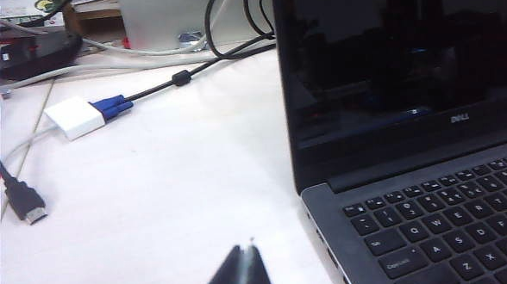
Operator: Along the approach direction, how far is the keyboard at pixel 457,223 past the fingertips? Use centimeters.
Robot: 13.7 cm
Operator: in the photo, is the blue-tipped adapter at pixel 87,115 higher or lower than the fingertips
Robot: higher
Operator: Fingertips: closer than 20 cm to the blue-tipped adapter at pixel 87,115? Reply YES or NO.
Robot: NO
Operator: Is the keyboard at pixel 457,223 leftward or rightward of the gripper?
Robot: right
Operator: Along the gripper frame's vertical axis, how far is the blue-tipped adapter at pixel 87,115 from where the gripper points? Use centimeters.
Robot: down 13.0 cm
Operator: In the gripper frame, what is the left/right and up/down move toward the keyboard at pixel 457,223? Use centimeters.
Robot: right 13.0 cm and down 12.8 cm
